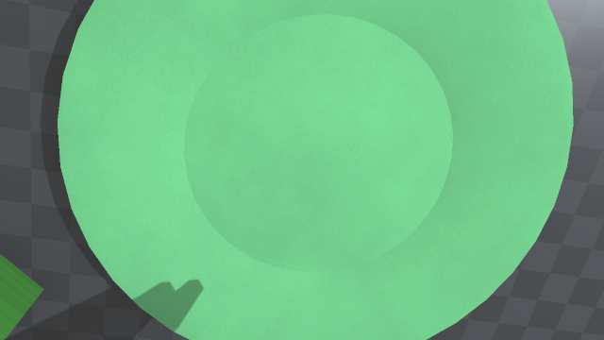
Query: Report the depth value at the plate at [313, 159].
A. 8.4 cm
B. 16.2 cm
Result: B
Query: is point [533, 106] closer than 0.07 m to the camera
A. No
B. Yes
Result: A
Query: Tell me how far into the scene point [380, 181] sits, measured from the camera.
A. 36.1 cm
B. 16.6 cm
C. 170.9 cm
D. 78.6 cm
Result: B
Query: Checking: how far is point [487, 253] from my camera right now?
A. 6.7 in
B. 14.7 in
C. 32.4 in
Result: A
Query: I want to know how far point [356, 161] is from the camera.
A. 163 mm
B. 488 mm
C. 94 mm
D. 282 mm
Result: A
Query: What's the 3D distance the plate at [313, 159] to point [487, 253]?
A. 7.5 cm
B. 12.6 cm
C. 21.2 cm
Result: A
